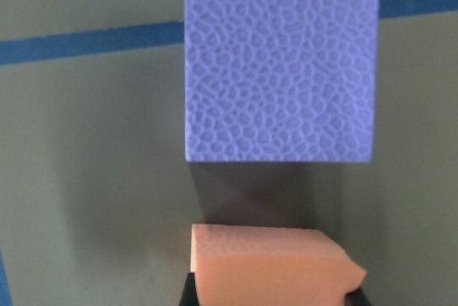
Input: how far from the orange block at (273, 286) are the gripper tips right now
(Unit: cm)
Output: ~3.1 cm
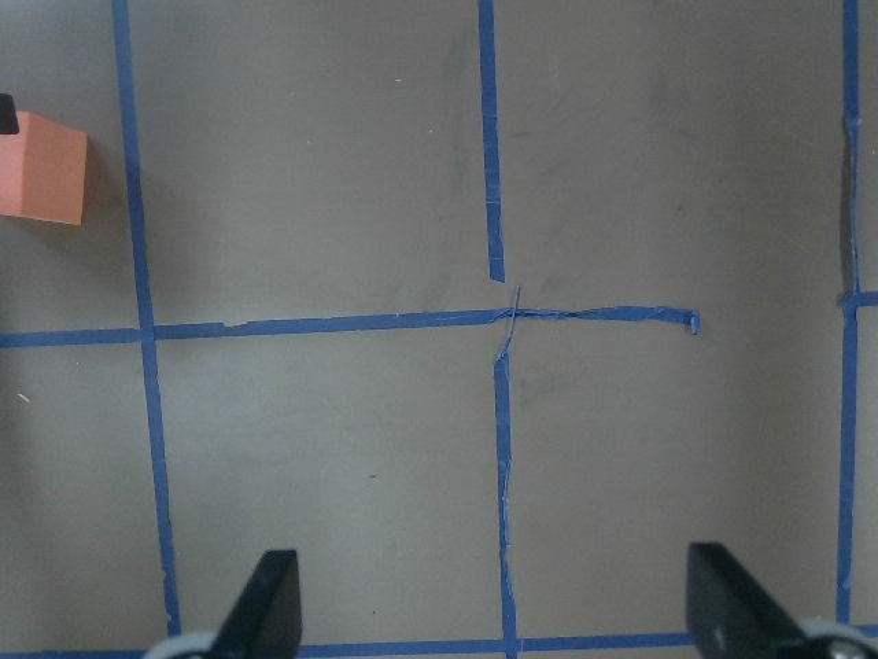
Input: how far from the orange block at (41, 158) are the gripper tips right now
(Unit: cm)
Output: ~38.1 cm
